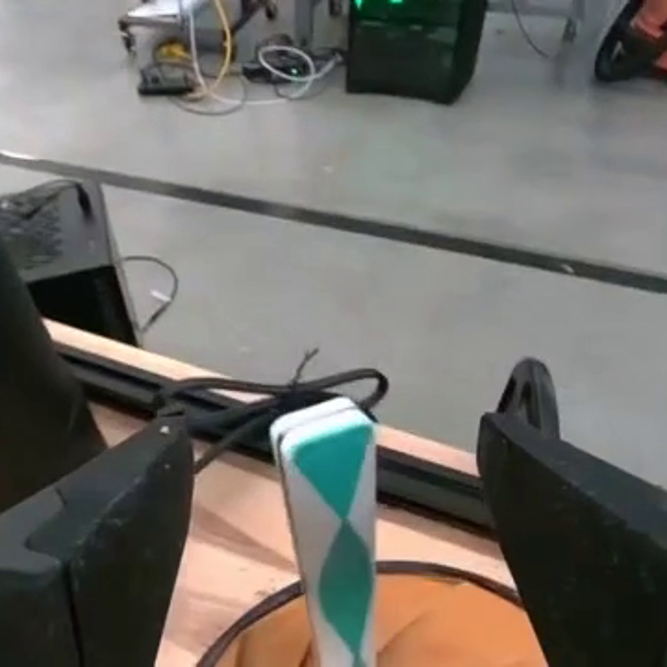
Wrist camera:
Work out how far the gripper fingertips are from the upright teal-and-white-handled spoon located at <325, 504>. roughly 1.2 cm
